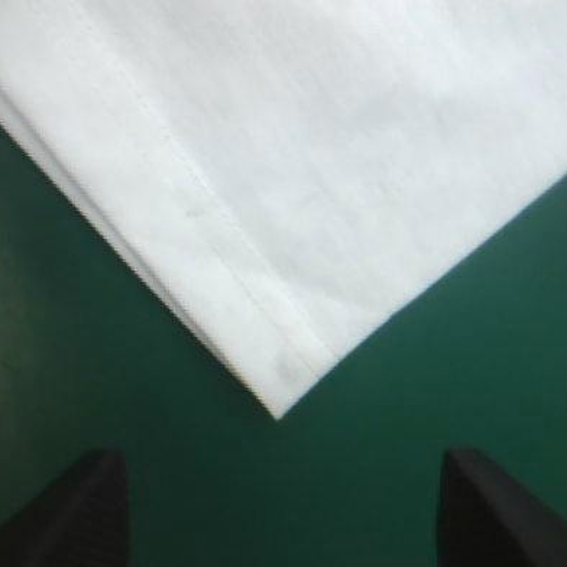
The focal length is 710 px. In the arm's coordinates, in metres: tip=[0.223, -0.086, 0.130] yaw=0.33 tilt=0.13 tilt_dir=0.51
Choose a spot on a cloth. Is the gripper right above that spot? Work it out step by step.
Cloth: pixel (290, 162)
Where the gripper would land: (261, 387)
Offset right in the image ≈ 0.008 m
Offset up in the image ≈ 0.050 m
Image right, in the arm's axes = (cos(yaw), sin(yaw)) = (cos(0.33), sin(0.33)) = (0.946, 0.324)
Image up, in the arm's axes = (-sin(yaw), cos(yaw)) = (-0.324, 0.946)
Move = offset right * image right + offset up * image up = 0.008 * (0.946, 0.324) + 0.050 * (-0.324, 0.946) = (-0.009, 0.050) m
Goal = tip + move = (0.223, -0.086) + (-0.009, 0.050) = (0.214, -0.036) m
Distance to move = sqrt((-0.009)^2 + 0.050^2) = 0.051 m
Lined up (within 0.02 m)? 0.051 >= 0.02, so no
